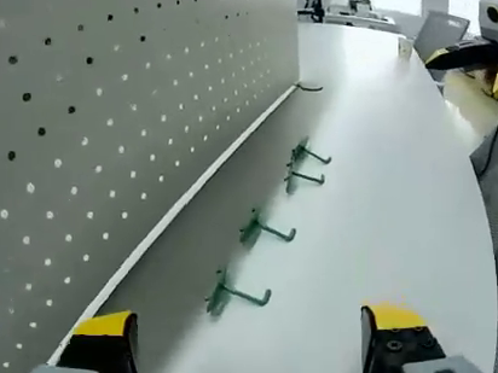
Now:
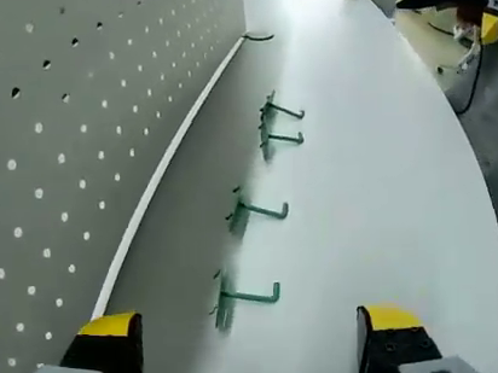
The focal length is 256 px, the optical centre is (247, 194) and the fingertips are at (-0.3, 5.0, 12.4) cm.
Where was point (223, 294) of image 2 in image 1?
[221, 287]
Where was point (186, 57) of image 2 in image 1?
[237, 96]
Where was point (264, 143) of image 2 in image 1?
[288, 177]
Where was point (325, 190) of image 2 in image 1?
[333, 225]
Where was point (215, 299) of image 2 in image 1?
[212, 290]
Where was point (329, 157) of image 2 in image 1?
[346, 198]
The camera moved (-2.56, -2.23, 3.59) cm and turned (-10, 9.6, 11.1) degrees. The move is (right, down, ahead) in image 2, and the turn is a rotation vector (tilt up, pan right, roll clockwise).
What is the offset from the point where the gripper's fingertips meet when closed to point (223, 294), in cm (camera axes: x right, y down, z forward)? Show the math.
Match in image 1: (221, 287)
Lens distortion: small
Without the rotation = (221, 287) rotated by (10, -9.6, -11.1) degrees = (193, 248)
Parallax in y = 248 - 294 = -46 px
Pixels from centre = 248 - 194 = 54 px
Depth = (focal length * move down - pixels from centre * move ahead) / parallax = (256 * (-2.23) - 54 * 3.59) / (-46) = (-570.88 - 193.86) / (-46) = -764.74 / (-46) = 16.6 cm
Right of the camera ~ -1.7 cm
Down from the camera ~ 6.8 cm
Offset = (right, down, depth) - fingertips = (-1.7, 6.8, 16.6) - (-0.3, 5.0, 12.4) = (-1.4, 1.8, 4.2) cm
Between the fingers? no
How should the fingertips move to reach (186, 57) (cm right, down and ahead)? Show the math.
Match in image 1: (237, 96)
Lens distortion: too large to triangulate
Depth by eye ~ 25.0 cm
Right of the camera ~ -6.7 cm
Down from the camera ~ -15.3 cm
Offset = (right, down, depth) - fingertips = (-6.7, -15.3, 25.0) - (-0.3, 5.0, 12.4) = (-6.4, -20.3, 12.6) cm
Between the fingers? no
